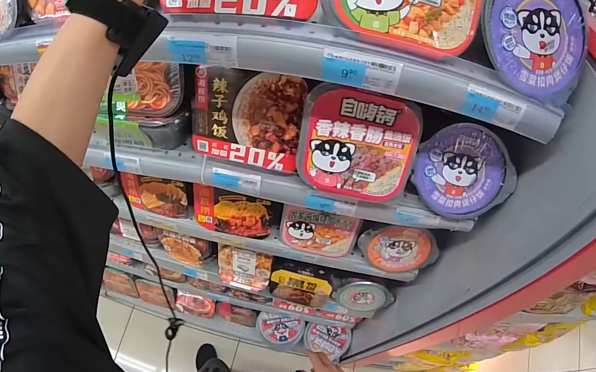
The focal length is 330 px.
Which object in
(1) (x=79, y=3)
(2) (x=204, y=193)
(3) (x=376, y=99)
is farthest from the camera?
(2) (x=204, y=193)

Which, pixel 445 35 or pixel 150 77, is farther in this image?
pixel 150 77

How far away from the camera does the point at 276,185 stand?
520 millimetres

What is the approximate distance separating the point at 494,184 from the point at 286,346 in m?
1.095

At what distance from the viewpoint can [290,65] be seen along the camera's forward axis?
325mm

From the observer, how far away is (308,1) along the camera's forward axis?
0.301 meters

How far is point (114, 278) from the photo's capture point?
1352 mm

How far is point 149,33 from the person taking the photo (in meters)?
0.259

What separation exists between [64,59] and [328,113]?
316 millimetres

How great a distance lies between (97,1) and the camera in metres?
0.190

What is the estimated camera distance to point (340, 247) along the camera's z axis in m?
0.688

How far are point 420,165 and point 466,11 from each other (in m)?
0.244

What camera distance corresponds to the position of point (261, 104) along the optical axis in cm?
45.2

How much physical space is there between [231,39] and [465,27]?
0.779 ft

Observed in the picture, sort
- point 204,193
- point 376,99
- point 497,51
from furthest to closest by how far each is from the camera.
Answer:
point 204,193, point 376,99, point 497,51

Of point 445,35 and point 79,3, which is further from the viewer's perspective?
point 445,35

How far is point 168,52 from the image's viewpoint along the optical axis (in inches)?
12.91

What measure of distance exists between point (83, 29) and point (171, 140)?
14.23 inches

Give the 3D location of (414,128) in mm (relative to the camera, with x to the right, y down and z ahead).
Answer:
(154, -74, 413)

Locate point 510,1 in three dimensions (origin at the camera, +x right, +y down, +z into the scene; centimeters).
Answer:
(22.2, -18.3, 24.5)

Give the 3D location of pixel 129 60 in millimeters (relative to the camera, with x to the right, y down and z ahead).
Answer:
(-147, -116, 257)

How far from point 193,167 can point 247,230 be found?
0.780 feet

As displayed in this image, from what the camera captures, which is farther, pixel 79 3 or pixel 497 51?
pixel 497 51
